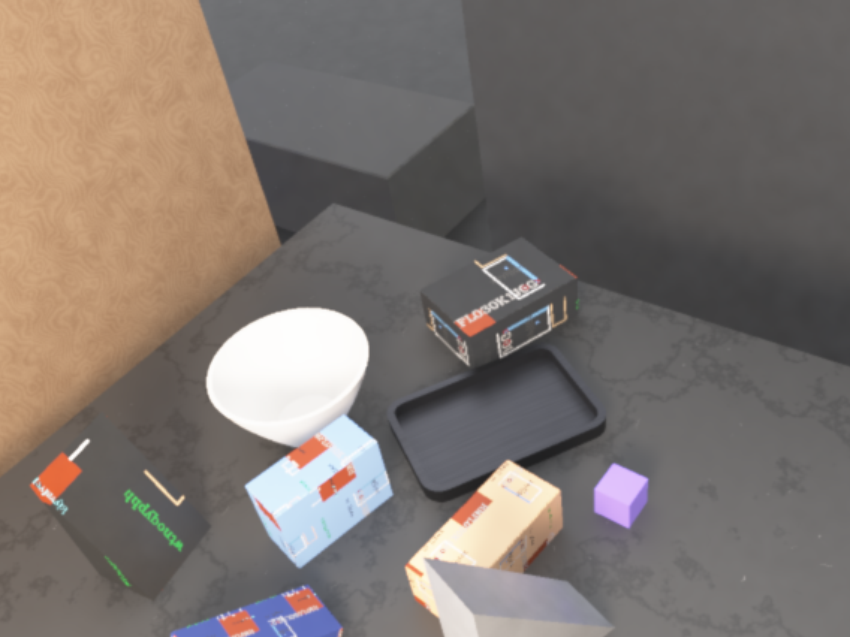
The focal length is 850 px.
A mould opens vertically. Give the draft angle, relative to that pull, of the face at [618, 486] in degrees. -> 90
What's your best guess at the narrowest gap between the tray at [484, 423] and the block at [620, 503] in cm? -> 5
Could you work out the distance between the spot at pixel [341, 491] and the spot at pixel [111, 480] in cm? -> 18
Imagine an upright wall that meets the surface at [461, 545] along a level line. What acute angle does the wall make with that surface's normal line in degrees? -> 0
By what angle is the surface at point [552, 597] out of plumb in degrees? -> 36
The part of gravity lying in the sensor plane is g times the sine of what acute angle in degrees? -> 49
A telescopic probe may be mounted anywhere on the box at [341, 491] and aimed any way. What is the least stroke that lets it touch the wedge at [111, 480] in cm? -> 5
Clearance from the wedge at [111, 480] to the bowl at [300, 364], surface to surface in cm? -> 7
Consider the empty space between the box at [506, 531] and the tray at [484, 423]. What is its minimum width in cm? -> 2
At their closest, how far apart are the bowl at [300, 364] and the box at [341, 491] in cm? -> 1
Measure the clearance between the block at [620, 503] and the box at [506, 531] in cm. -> 3
